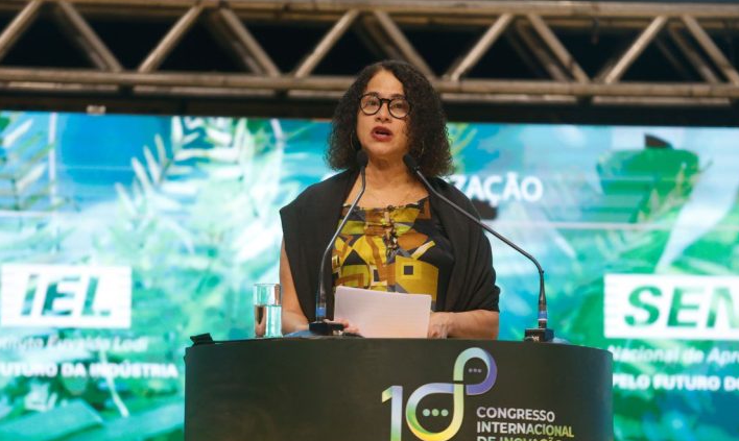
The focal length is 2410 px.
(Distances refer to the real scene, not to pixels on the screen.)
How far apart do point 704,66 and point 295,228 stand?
6.74 metres

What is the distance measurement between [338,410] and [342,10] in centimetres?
763

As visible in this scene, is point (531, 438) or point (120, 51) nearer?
point (531, 438)

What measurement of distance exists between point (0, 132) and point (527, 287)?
2739mm

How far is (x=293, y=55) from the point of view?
13.1 m

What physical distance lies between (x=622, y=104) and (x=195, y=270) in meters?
2.30

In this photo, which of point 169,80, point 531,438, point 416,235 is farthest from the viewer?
point 169,80

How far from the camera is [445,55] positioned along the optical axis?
43.5 feet

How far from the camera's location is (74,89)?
12.2 meters

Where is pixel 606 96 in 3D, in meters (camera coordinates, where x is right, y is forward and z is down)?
(1.20, 12.18, -0.63)

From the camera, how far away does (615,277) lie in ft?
39.6

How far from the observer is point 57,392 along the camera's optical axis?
11644mm

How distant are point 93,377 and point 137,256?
0.65 metres

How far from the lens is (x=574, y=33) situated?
1272cm

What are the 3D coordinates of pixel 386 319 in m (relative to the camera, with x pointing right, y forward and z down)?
(0.04, 5.02, 0.21)

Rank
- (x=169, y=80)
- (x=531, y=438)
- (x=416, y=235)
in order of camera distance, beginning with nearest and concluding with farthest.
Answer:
(x=531, y=438)
(x=416, y=235)
(x=169, y=80)

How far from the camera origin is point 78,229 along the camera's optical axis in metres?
11.9

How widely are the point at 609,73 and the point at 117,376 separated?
113 inches

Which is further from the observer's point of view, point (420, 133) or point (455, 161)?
point (455, 161)

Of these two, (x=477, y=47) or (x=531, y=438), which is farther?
(x=477, y=47)

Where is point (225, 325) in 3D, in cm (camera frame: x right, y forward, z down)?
(-71, 1186, 52)

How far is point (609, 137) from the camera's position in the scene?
40.3 feet

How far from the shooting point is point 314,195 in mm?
5930
